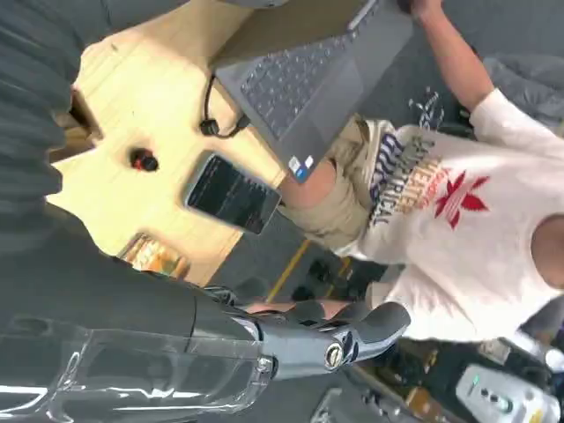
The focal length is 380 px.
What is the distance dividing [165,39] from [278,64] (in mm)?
149

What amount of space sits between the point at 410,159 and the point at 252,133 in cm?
47.5

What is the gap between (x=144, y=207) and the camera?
17.64 inches

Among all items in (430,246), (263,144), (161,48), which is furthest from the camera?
(430,246)

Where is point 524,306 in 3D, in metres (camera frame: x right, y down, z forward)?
(0.435, 0.170, 0.641)

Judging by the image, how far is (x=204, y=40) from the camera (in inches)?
16.65

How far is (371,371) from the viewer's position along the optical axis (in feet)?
6.203

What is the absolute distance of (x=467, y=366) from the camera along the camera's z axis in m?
1.581

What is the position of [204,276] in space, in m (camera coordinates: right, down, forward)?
(-0.109, 0.092, 0.552)

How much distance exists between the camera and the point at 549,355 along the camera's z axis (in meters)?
1.507

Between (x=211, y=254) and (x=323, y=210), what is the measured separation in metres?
0.353

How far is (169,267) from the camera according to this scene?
487 millimetres

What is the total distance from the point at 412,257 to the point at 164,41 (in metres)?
0.611

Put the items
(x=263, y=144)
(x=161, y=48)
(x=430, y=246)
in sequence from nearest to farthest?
(x=161, y=48) < (x=263, y=144) < (x=430, y=246)

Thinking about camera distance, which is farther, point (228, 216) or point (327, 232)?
point (327, 232)

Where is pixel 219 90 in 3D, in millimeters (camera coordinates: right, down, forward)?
(-72, -144, 461)

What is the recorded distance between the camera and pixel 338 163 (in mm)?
913

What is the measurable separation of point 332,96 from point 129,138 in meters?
0.312

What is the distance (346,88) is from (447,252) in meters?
0.376

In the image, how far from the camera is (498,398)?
57.66 inches

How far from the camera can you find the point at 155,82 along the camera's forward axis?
1.316 ft

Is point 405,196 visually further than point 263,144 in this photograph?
Yes

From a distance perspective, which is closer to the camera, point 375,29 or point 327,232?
point 375,29
